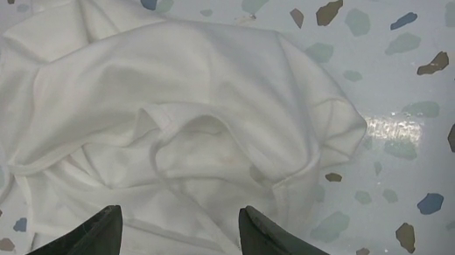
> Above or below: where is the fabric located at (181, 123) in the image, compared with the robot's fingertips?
above
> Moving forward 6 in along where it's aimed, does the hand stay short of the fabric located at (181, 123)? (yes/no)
no
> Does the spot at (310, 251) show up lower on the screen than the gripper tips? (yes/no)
yes
